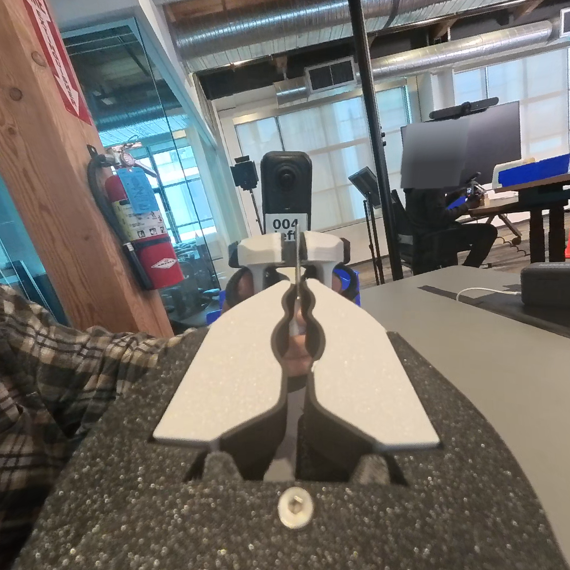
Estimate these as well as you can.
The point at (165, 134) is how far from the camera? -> ~4406 mm
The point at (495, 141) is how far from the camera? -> ~4029 mm
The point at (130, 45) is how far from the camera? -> ~2402 mm
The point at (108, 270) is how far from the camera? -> ~751 mm
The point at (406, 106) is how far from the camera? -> ~5041 mm
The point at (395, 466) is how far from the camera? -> ~56 mm
